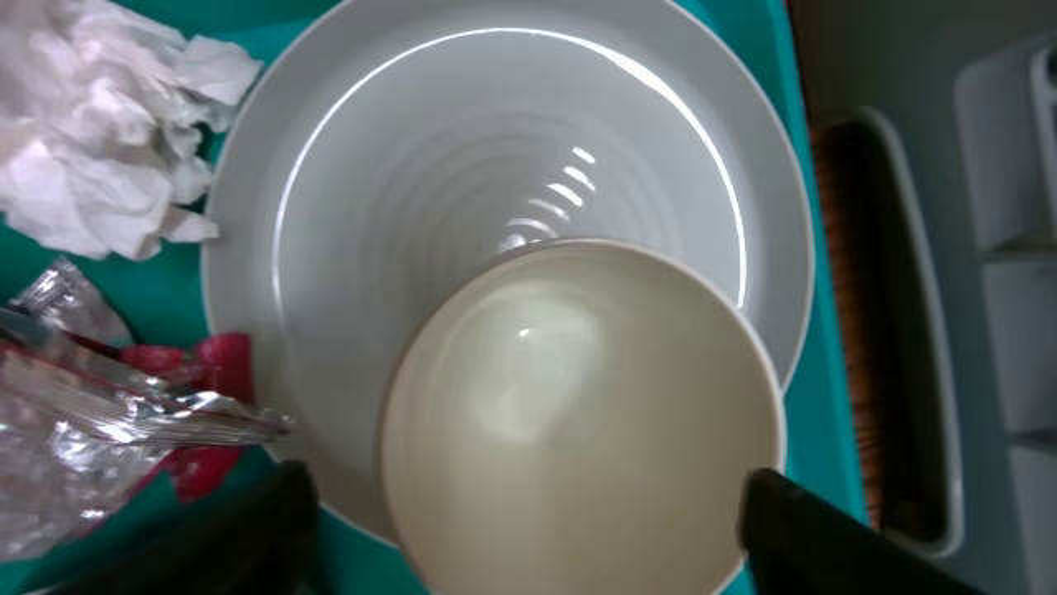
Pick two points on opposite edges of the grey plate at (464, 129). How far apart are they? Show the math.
Actual size ≈ 18.7 cm
Edges: (211, 328), (775, 114)
Size in pixels = sqrt((775 - 211)^2 + (328 - 114)^2) = 603 px
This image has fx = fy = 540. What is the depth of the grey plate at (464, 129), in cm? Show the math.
Depth = focal length * actual size / size in pixels = 540 * 18.7 / 603 = 16.7 cm
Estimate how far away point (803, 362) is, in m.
0.192
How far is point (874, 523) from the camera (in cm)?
20.4
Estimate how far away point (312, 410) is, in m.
0.174
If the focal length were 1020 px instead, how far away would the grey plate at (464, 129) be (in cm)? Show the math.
Depth = focal length * actual size / size in pixels = 1020 * 18.7 / 603 = 31.6 cm
